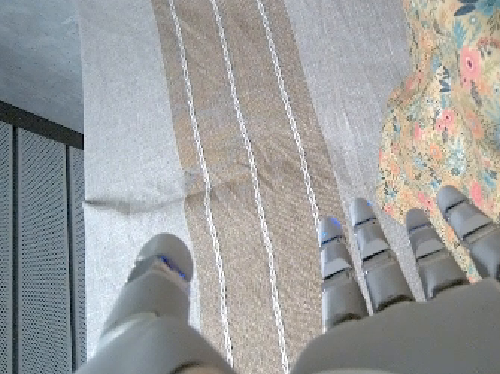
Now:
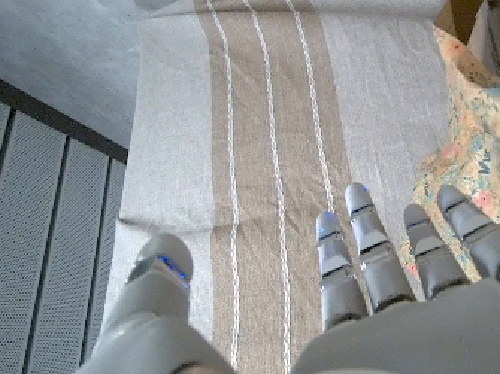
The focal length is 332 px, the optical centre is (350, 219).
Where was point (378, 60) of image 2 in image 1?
[334, 0]
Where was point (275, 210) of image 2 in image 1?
[247, 171]
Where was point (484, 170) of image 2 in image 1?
[445, 88]
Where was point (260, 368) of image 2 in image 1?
[252, 325]
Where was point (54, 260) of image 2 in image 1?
[25, 257]
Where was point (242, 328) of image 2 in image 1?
[229, 290]
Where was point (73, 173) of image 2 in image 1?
[29, 167]
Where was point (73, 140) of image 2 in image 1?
[22, 131]
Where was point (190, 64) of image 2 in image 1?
[135, 28]
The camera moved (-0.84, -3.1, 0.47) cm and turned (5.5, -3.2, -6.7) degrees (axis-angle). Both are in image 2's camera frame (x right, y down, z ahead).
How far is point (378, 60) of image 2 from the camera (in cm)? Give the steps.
Match in image 1: (334, 0)
Lens distortion: small, but non-square pixels can throw off triangulation
Depth ≈ 74.0 cm
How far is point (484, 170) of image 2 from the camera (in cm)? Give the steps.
Match in image 1: (445, 88)
Lens distortion: small, but non-square pixels can throw off triangulation
Depth ≈ 33.7 cm
